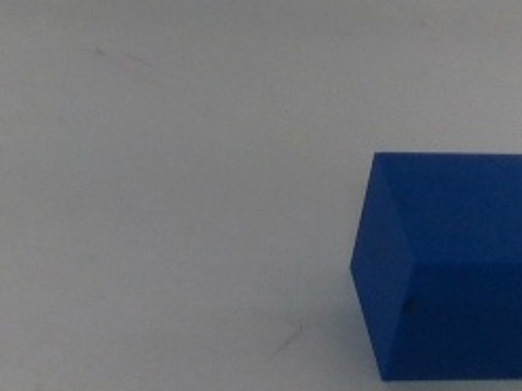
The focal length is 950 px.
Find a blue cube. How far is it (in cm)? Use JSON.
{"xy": [465, 263], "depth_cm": 27.0}
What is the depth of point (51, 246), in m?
0.336
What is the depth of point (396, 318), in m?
0.283
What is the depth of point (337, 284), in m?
0.334
